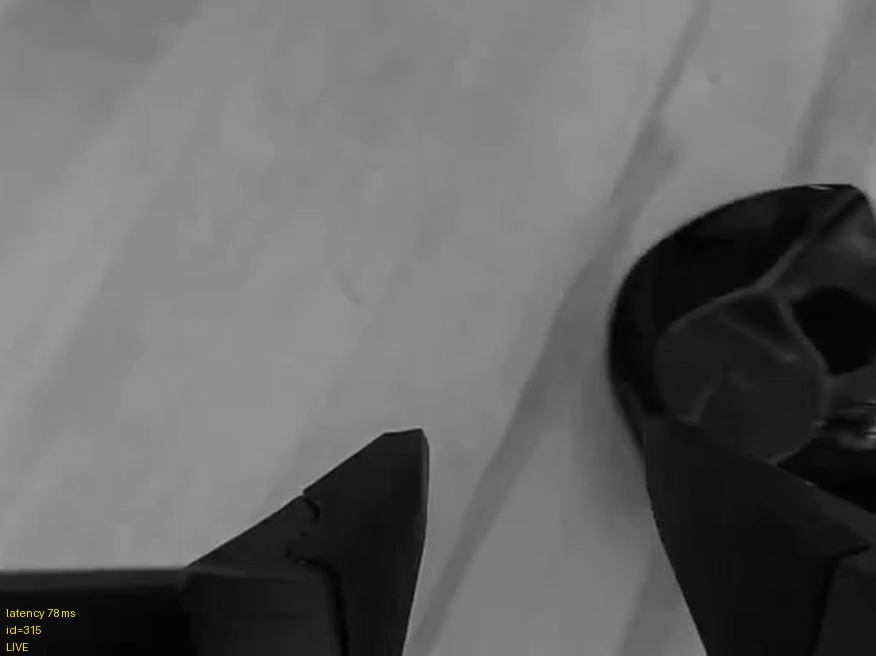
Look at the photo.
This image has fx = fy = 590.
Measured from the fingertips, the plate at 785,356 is 7.5 cm away.
